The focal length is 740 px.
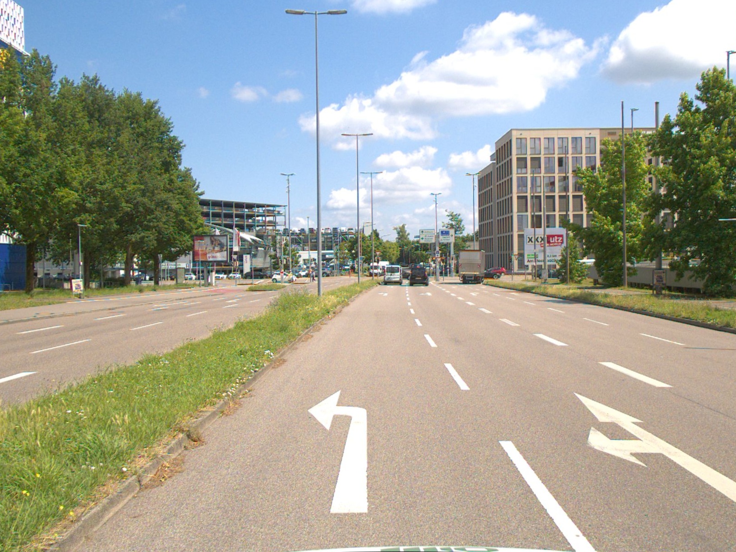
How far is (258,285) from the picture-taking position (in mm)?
74173

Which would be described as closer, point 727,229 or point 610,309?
point 610,309

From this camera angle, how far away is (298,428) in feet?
24.7

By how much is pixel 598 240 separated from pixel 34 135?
36986 mm

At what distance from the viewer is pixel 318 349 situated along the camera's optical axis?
600 inches

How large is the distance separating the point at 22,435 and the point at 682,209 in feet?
114

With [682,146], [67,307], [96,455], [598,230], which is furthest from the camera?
[598,230]

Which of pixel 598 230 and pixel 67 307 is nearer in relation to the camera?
pixel 67 307

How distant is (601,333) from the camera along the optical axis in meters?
19.6

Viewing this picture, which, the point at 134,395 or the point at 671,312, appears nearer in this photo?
the point at 134,395

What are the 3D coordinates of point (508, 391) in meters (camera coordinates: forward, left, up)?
(9.90, -1.89, -1.48)

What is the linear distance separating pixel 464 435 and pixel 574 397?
2.92 meters

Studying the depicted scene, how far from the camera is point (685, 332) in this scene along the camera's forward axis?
19931 mm

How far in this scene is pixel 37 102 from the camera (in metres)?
51.3

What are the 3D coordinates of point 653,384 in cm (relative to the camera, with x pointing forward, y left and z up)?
(1068, -417, -151)

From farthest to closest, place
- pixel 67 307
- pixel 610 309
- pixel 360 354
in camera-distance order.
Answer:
pixel 67 307 → pixel 610 309 → pixel 360 354

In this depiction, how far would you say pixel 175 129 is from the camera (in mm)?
79460

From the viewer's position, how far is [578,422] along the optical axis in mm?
7832

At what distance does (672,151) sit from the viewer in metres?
34.7

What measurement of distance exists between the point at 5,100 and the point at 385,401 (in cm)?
4123

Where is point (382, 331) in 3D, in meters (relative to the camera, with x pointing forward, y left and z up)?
(19.88, -0.40, -1.41)

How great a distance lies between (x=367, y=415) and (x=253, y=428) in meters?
1.38

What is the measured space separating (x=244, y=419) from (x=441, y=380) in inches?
149
